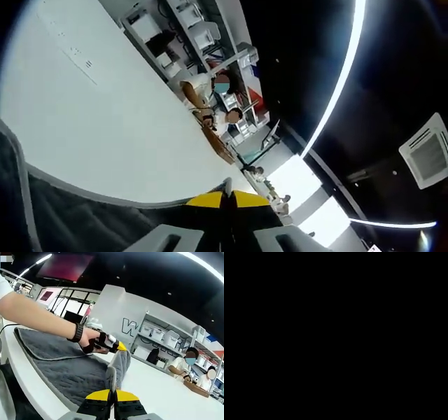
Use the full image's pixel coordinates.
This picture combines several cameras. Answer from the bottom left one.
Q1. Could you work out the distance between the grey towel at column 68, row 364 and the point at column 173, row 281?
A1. About 259.0 cm

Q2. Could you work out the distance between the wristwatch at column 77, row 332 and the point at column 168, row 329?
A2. About 285.2 cm

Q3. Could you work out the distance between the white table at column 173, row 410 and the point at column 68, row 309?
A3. About 496.3 cm

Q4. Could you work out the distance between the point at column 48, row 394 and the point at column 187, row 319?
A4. About 363.4 cm

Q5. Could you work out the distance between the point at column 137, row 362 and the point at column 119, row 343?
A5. About 64.4 cm

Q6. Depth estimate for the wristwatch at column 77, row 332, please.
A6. About 27.4 cm

